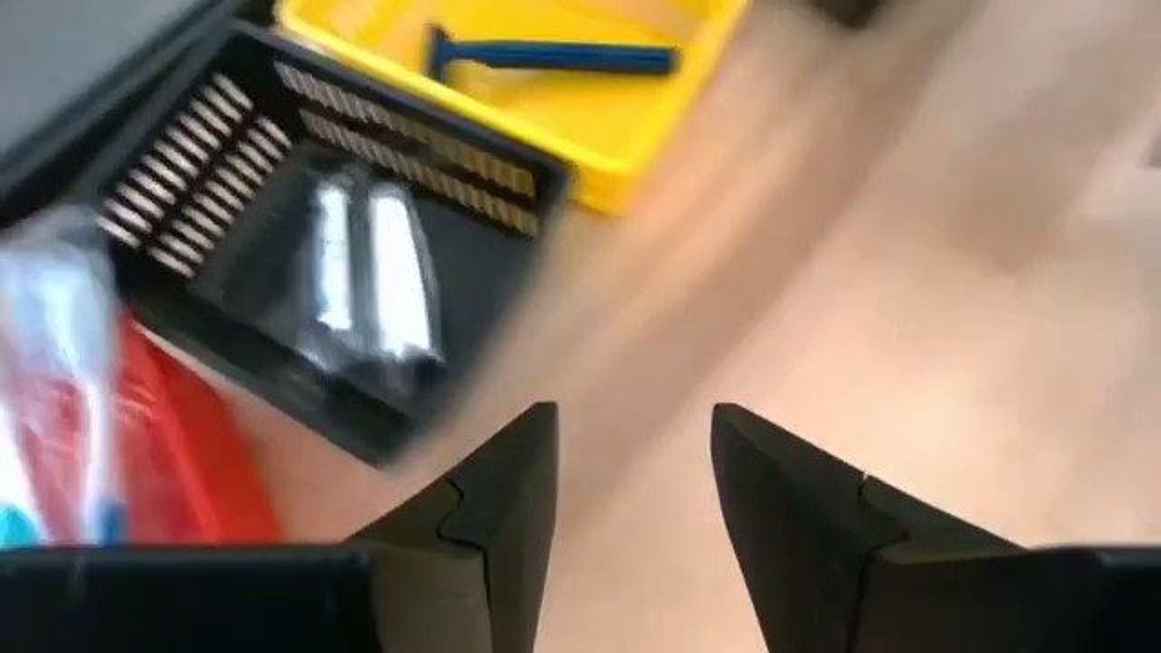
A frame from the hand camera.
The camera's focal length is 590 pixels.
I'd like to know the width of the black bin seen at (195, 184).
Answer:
11.1 centimetres
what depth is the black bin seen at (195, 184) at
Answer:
23.0 centimetres
